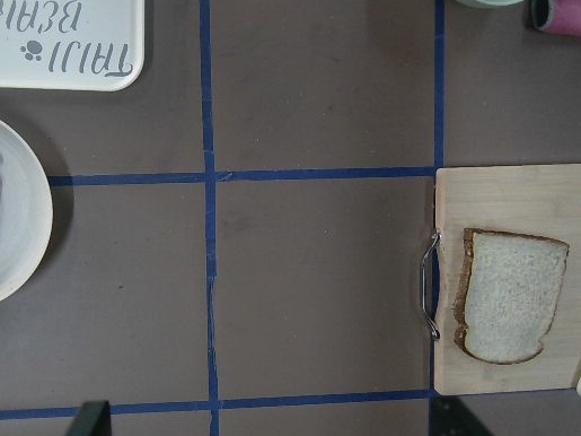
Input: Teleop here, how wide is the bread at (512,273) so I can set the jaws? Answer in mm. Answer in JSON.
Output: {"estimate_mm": 104}
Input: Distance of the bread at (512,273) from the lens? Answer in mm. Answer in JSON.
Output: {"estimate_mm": 531}
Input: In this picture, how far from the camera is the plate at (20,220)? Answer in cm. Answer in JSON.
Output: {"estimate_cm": 51.6}
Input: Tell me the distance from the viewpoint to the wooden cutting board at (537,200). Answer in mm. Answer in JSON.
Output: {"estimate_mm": 540}
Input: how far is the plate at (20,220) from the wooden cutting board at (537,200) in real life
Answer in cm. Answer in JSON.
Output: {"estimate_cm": 52.4}
